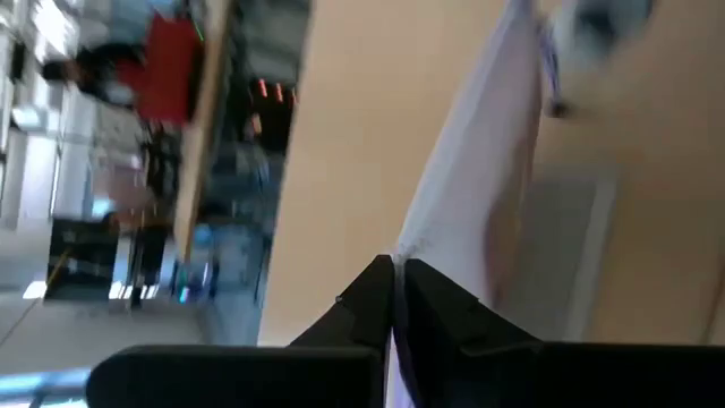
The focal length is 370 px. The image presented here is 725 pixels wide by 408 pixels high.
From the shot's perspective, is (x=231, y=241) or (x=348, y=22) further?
(x=231, y=241)

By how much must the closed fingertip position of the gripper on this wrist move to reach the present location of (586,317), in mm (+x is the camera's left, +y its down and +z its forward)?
(-139, 55, 136)

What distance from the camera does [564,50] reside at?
275 mm

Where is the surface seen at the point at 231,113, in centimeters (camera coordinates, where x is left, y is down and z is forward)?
(94.5, -66.3, 259.4)

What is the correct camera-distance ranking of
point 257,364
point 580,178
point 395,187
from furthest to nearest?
point 395,187 → point 580,178 → point 257,364

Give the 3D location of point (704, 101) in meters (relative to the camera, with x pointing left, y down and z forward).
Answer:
(-0.189, -0.059, 0.202)

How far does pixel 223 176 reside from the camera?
8.811 feet

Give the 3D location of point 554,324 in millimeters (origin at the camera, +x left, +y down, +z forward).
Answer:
(-136, 84, 261)

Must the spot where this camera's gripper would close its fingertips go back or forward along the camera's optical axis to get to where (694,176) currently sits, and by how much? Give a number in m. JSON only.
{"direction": "forward", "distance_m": 0.094}

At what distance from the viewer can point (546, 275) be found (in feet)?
0.879

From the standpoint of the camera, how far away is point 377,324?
6.4 cm

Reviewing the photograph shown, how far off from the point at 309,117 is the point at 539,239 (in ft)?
1.723

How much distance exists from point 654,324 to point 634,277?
2.8 cm

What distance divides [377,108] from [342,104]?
0.351 feet

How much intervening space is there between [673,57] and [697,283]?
0.133 metres

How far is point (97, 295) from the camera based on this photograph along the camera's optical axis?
249.8 centimetres

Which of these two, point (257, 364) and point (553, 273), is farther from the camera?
point (553, 273)

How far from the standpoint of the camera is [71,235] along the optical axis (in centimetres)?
224.5

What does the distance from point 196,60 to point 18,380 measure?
12.638 ft

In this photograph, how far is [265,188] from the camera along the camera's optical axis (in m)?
2.897

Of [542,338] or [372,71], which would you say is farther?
[372,71]

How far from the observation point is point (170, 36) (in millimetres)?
1938

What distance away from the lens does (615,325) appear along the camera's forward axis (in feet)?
0.756

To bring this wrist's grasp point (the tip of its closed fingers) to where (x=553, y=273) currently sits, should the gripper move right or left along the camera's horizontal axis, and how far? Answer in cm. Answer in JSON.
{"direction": "right", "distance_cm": 12.6}

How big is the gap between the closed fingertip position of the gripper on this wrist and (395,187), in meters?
0.333

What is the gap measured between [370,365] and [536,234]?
0.901 ft

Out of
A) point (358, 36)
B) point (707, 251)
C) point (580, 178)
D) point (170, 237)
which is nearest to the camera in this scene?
point (707, 251)
